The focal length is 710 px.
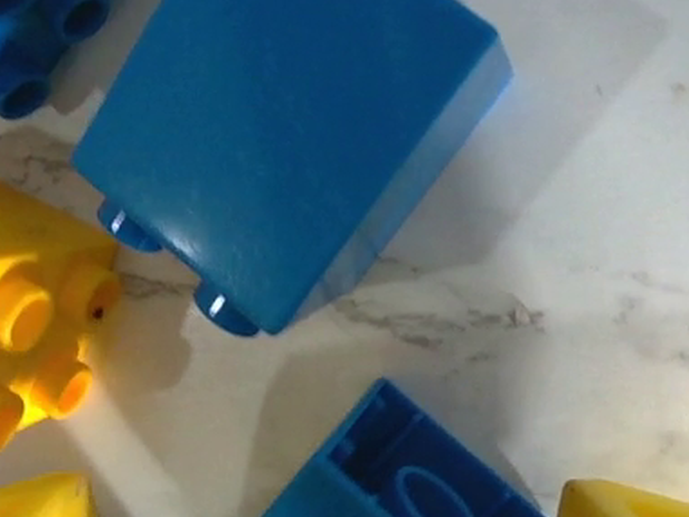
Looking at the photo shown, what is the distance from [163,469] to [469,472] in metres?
0.052

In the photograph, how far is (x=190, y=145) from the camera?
0.246 ft

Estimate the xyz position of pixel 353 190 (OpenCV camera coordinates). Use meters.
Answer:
(0.001, -0.007, 0.071)

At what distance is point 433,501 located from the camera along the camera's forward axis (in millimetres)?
88

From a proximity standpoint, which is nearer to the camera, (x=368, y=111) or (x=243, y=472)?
(x=368, y=111)

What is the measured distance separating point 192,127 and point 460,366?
0.051m

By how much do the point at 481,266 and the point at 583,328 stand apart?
0.016 m

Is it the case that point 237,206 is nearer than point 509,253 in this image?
Yes

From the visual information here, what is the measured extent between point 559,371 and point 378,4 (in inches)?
2.23

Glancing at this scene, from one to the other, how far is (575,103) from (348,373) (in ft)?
0.163

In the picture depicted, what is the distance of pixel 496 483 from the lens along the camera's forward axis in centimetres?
9.6

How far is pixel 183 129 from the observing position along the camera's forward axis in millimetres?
75

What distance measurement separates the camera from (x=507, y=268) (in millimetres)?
99

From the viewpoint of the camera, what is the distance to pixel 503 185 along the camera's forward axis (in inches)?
3.83

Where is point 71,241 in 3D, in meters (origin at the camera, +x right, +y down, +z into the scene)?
(-0.041, -0.003, 0.105)

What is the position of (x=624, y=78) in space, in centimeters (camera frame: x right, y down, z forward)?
(3.6, -2.3, 9.2)

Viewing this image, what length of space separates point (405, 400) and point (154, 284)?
0.146 feet

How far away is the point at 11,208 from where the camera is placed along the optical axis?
0.109 meters

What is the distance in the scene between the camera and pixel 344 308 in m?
0.106

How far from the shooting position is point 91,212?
0.380ft
